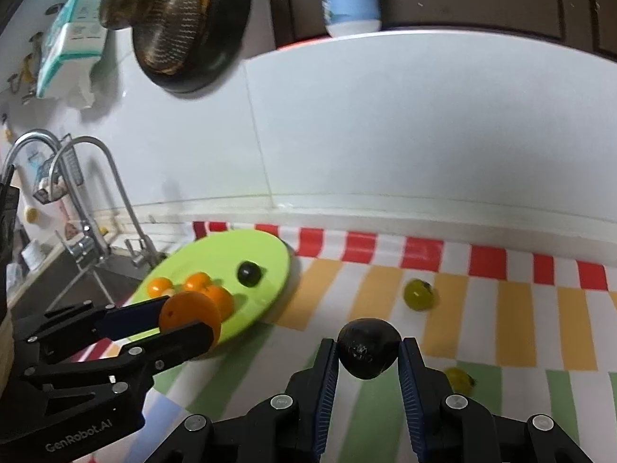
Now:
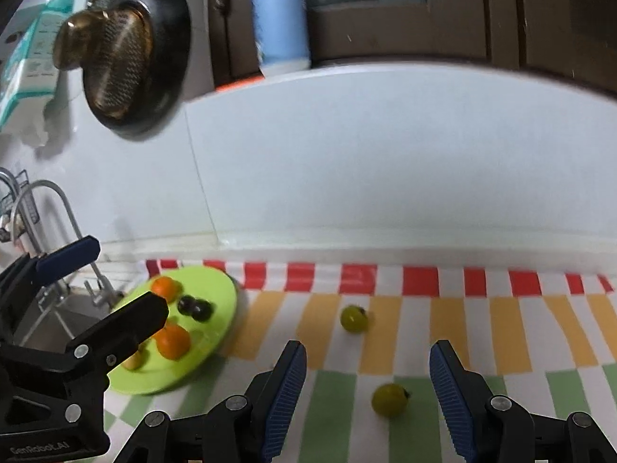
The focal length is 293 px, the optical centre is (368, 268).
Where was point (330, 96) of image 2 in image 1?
[403, 58]
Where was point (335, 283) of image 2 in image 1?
[397, 256]
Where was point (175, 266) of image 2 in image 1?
[225, 228]
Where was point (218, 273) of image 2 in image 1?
[270, 238]
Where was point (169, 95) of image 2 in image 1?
[226, 54]
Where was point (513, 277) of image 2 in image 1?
[580, 268]
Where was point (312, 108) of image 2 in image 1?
[383, 69]
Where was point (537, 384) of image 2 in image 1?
[600, 384]
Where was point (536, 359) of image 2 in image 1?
[601, 358]
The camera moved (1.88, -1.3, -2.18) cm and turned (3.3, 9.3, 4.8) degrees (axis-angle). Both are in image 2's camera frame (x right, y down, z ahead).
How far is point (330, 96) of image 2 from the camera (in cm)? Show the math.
Match in image 1: (403, 58)
Lens distortion: too large to triangulate
Depth ~ 25.9 cm
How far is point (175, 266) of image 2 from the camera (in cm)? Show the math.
Match in image 1: (225, 228)
Lens distortion: too large to triangulate
Depth ~ 37.9 cm
